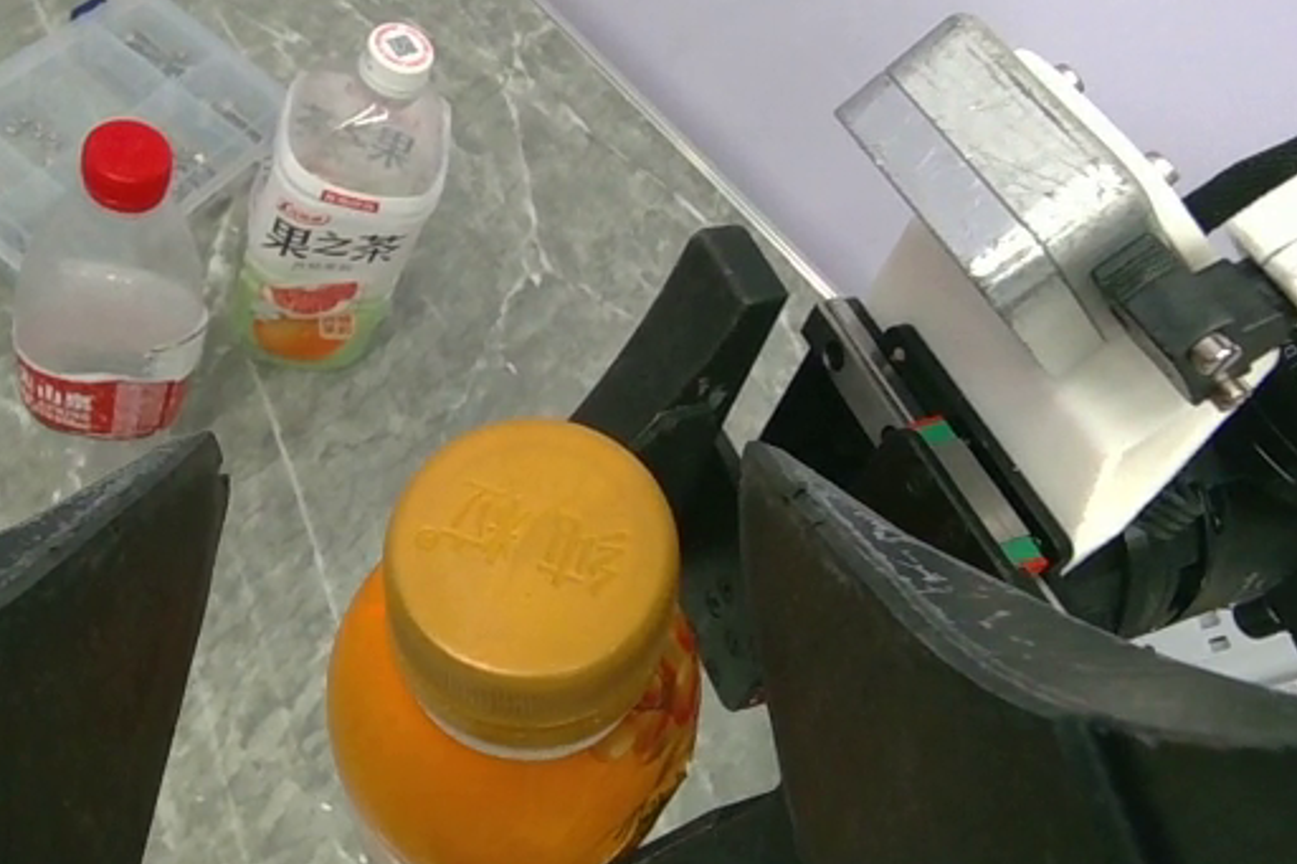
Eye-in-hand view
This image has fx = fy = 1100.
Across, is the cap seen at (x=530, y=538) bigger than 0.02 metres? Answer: Yep
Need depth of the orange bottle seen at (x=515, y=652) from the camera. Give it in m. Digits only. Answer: 0.137
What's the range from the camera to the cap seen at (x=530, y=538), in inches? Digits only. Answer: 5.7
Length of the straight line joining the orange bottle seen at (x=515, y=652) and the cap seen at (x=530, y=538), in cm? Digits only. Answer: 1.5
